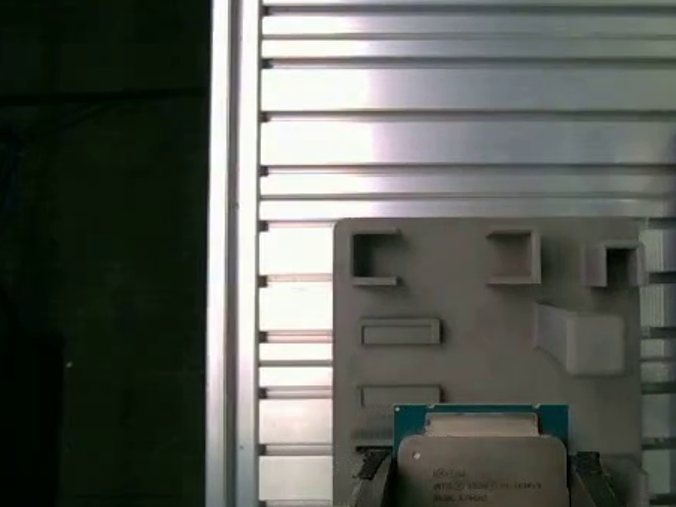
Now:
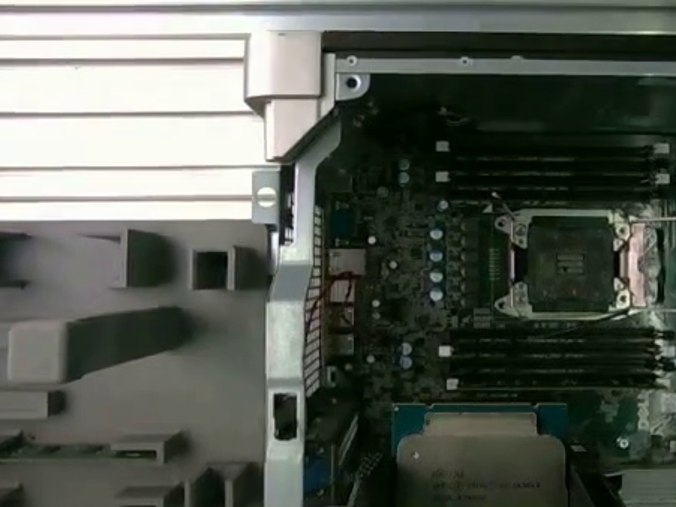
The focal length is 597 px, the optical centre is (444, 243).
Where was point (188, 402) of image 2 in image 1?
[567, 398]
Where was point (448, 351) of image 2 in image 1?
out of view
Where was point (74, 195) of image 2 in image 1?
[442, 193]
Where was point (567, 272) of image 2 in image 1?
out of view
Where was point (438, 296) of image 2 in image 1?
out of view
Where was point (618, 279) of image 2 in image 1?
out of view
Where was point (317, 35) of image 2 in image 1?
out of view
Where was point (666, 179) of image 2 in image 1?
out of view
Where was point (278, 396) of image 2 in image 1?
out of view
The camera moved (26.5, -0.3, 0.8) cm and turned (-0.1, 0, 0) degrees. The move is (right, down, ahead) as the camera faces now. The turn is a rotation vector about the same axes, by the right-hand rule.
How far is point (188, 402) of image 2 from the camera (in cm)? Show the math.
Same point in image 1: (567, 398)
Lens distortion: small
Corrected for the turn = (567, 398) rotated by (0.1, 0, 0) degrees = (567, 397)
Disparity in x = 567 - 188 = 379 px
Pixels from centre = 567 - 444 = 123 px
Depth = (focal length * move right - pixels from centre * move ahead) / disparity = (597 * 26.5 - 123 * 0.8) / 379 = (15820.5 - 98.4) / 379 = 15722.1 / 379 = 41.5 cm
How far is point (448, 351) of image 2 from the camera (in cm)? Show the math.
Same point in image 1: out of view, so can't triangulate
Depth by eye ≈ 38.6 cm
